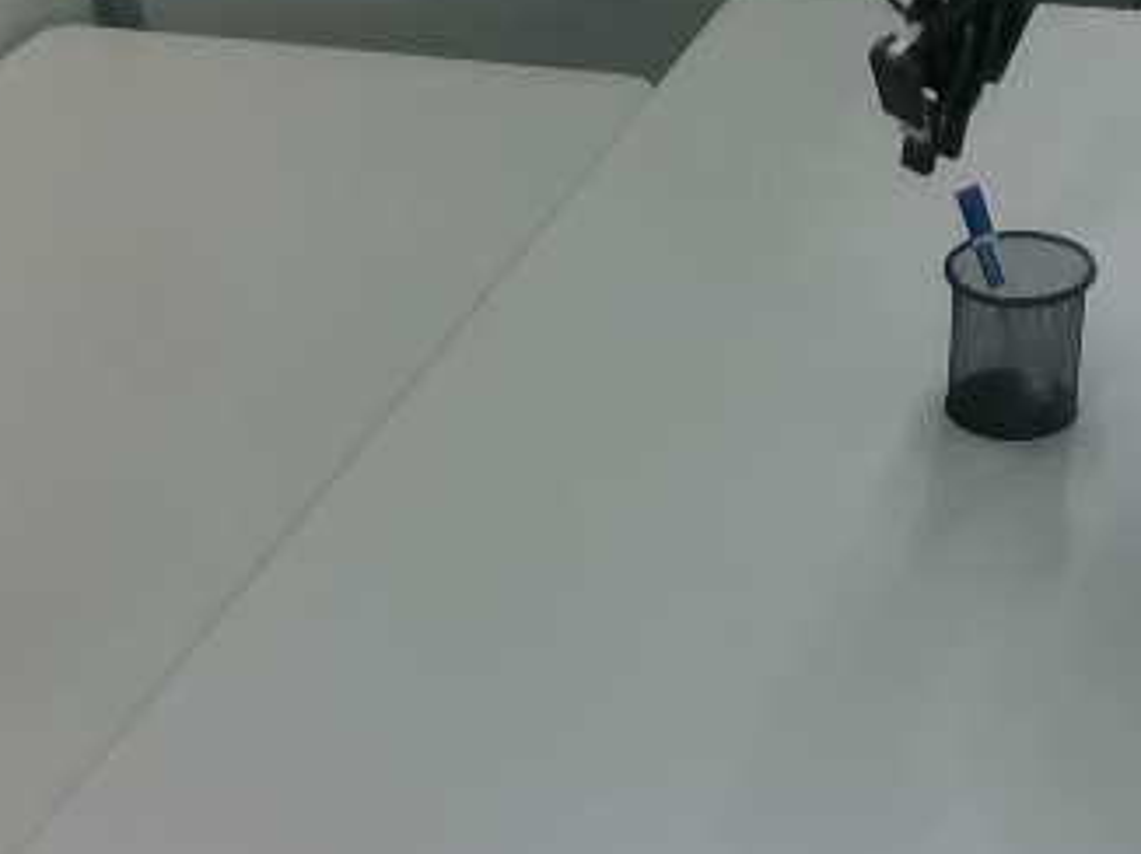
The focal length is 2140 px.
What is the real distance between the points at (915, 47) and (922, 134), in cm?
7.0
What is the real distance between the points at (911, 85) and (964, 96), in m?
0.080
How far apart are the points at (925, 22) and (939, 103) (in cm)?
5.7
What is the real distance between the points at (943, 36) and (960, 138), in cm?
9.6
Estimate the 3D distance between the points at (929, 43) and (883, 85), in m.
0.036
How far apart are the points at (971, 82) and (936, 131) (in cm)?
3.7
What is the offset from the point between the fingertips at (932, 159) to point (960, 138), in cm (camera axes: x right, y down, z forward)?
1.6, -1.1, -0.8
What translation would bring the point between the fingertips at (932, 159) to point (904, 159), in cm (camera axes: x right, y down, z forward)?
-2.0, 0.4, -2.0
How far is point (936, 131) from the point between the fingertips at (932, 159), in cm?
3.9
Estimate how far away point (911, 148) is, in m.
1.287
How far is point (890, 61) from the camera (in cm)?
121.4
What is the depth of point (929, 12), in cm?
121.3
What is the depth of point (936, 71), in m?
1.259
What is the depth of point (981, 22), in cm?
124.8
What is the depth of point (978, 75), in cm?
127.3
